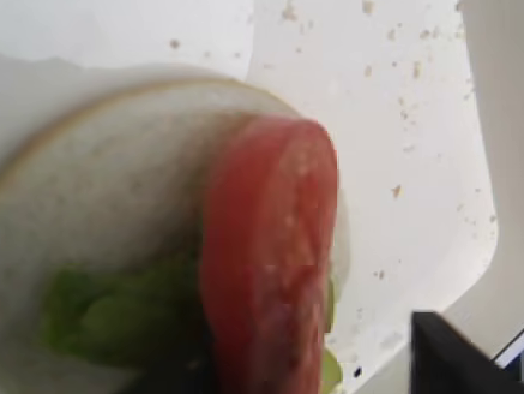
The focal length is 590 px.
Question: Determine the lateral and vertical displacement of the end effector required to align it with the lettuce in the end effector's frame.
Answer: Left 0.042 m, then up 0.009 m.

